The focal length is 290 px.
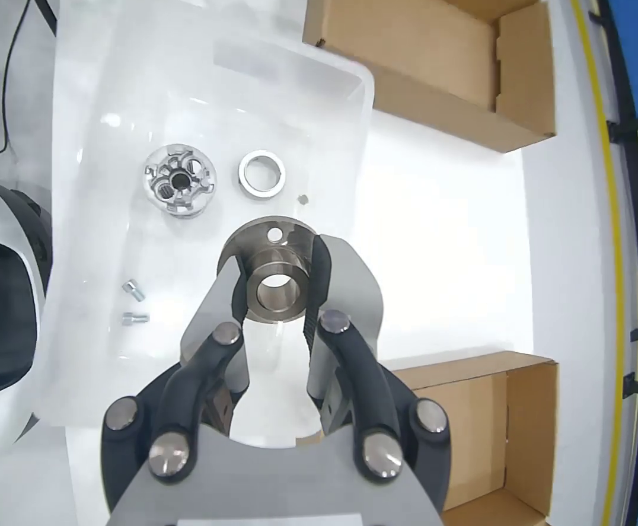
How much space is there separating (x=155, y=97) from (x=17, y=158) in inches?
29.62

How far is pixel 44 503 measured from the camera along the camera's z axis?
602mm

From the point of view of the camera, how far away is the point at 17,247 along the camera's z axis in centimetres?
44.7

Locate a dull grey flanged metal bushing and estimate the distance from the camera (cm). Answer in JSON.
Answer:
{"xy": [275, 289], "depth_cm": 12.9}

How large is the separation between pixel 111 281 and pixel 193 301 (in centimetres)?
7.4

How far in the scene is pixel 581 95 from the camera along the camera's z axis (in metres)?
1.32

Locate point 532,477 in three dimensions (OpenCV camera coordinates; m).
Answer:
(0.262, 0.264, 0.373)

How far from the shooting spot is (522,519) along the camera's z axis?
354 mm

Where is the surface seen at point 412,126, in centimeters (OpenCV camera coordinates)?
(11.9, -17.2, 36.2)

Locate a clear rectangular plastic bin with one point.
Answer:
(202, 21)

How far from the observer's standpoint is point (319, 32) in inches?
9.77

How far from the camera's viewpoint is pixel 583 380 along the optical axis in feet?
4.24

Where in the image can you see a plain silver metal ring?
(262, 173)

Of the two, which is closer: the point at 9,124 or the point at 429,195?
the point at 429,195

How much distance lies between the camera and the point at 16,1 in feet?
1.96

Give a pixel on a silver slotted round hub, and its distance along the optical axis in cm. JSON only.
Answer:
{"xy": [179, 178], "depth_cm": 20.8}

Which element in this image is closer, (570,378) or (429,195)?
(429,195)

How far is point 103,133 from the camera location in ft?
0.65

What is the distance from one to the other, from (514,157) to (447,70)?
0.16m

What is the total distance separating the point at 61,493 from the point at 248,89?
0.97 metres

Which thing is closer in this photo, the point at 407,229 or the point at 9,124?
the point at 407,229
